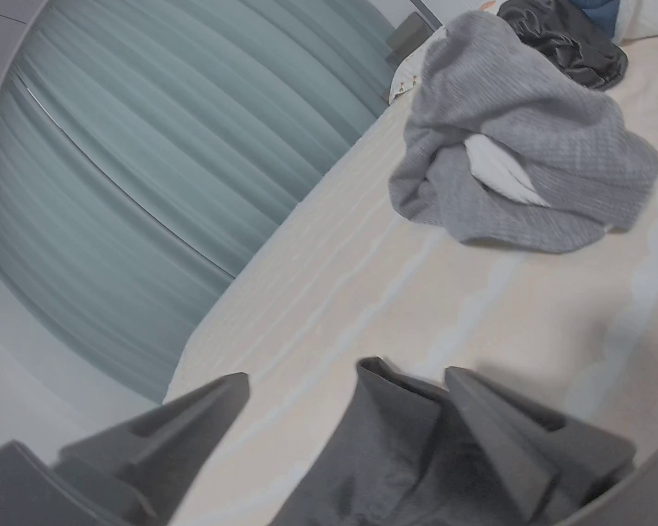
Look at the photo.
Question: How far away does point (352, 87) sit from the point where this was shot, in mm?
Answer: 1094 mm

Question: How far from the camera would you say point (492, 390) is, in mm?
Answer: 65 mm

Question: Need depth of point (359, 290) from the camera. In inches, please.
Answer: 9.2 in

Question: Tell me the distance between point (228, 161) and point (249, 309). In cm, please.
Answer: 92.4 cm

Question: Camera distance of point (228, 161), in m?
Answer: 1.114 m

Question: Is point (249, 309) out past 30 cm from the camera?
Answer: yes

